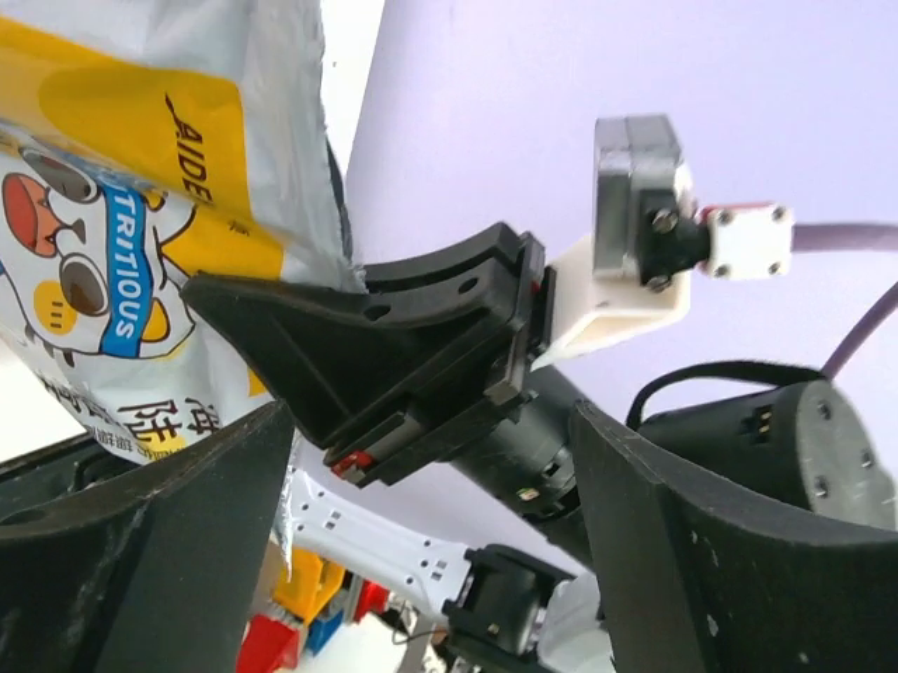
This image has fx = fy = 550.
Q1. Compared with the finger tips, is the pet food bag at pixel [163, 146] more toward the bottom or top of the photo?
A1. top

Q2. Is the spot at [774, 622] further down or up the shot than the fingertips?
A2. down

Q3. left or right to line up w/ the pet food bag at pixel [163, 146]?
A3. left

